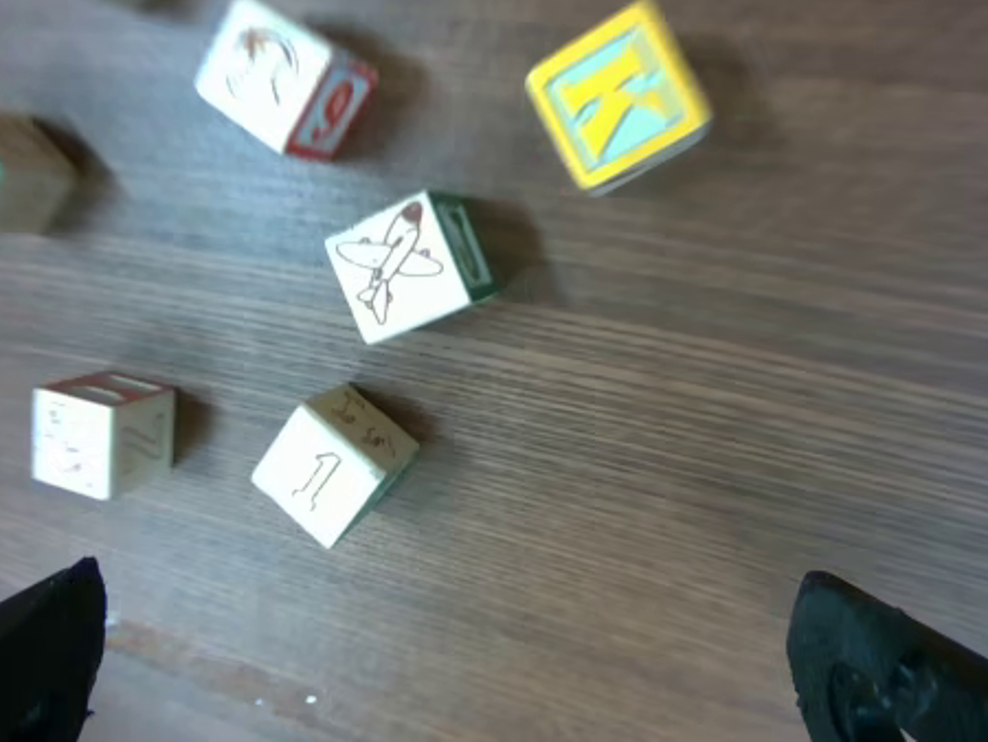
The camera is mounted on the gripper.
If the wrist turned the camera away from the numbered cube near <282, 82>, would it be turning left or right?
right
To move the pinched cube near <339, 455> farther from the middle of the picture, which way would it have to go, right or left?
left
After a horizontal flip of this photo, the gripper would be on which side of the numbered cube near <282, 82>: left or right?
left
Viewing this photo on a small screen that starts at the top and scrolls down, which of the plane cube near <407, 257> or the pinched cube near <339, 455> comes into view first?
the plane cube
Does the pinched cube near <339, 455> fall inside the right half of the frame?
no
